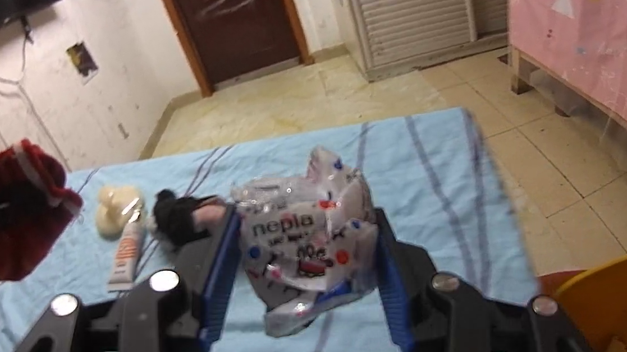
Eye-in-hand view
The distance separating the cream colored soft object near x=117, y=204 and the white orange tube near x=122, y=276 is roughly 9 cm.
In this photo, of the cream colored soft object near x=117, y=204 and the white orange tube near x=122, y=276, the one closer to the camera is the white orange tube.
